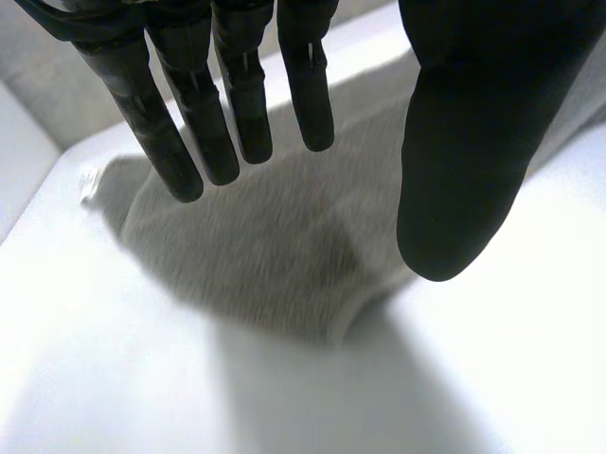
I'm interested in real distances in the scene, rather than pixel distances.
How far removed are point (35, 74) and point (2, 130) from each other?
0.128 m

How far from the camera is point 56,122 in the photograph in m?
0.687

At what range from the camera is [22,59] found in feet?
2.045

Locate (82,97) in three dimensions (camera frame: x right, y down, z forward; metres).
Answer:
(-0.406, -0.243, 0.676)

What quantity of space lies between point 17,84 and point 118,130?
17.6 cm

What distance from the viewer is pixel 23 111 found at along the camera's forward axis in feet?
2.127

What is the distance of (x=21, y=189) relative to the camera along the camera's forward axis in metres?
0.552

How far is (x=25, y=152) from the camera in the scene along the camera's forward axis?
60.2 centimetres

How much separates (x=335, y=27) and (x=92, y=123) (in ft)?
1.643

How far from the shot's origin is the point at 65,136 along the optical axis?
2.305 feet

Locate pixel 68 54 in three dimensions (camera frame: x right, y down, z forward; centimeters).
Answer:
(-40.6, -30.4, 63.6)

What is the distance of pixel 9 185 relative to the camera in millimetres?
534

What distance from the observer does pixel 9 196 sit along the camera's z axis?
524mm
